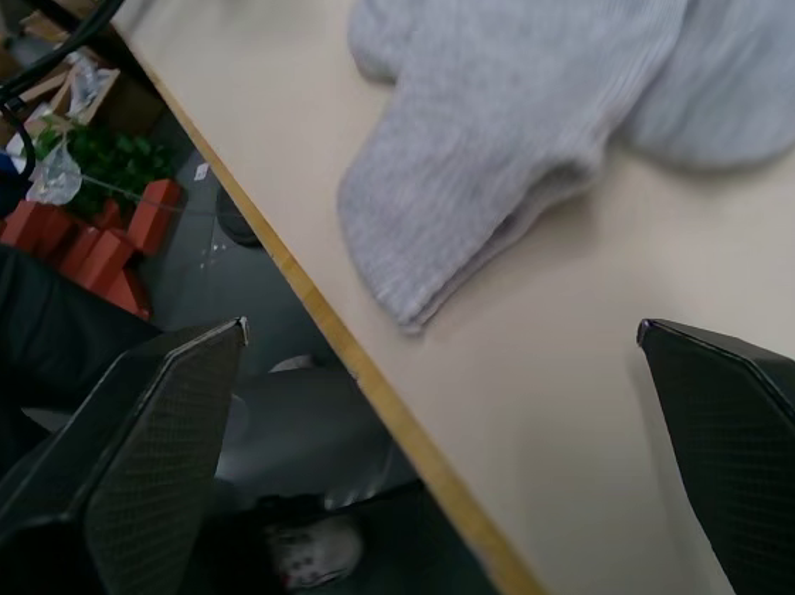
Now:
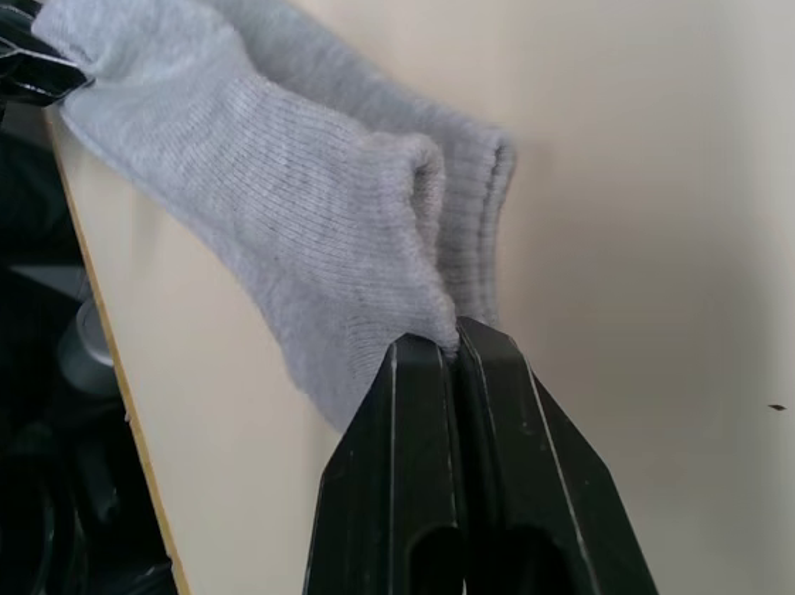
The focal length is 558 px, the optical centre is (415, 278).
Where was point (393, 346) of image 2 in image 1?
on the gripper
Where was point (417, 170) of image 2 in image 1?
moved
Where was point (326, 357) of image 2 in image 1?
moved
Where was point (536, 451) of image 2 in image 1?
on the gripper
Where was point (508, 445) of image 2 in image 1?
on the gripper
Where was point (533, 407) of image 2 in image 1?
on the gripper
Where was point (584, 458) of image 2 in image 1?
on the gripper
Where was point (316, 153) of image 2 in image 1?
moved
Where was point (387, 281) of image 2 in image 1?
moved
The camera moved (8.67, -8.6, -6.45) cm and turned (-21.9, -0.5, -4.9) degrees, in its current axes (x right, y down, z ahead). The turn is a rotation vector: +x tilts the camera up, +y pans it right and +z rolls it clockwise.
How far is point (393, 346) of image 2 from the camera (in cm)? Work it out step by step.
Match in image 1: it moves with the camera, so can't triangulate
Depth by eye ~ 7.9 cm
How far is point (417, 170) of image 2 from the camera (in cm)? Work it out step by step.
Match in image 1: it moved, so can't triangulate
Depth by eye ~ 9.5 cm
